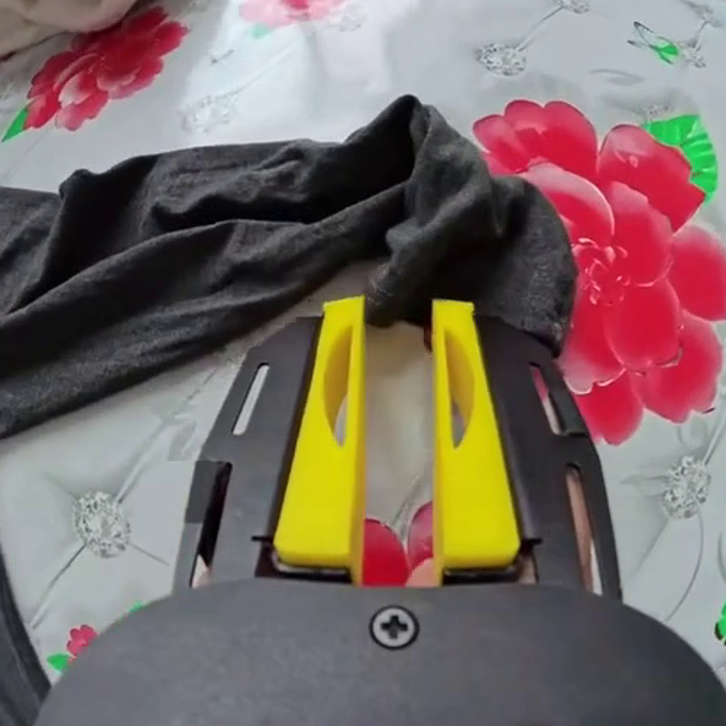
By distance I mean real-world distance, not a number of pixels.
**What is the direct line distance between point (195, 386) and point (336, 612)? No need to be exact. Write numbers in words.**
eighteen centimetres

**Of point (391, 472) and point (152, 618), which is a longer way from the camera?**
point (391, 472)

**How far does the camera sit from point (130, 355)? No need to be exact. Write numbers in words.**
twenty centimetres

**Work out how far point (58, 256) is from the camera's viewpoint. No need to be exact. Write numbers in words.**
twenty centimetres

**Pick the farther one: point (336, 612) or point (628, 488).**
point (628, 488)

**Give me the range from the camera to point (195, 386). No need to be exact. Write numbers in words.**
twenty centimetres

**I'd like to know the distance between point (130, 355) and point (152, 618). No need to be exact. Write numbers in words.**
eighteen centimetres

**How far do you reckon point (391, 472) is from point (58, 256)? No need to be exact. Write numbers in words.**
twenty-three centimetres

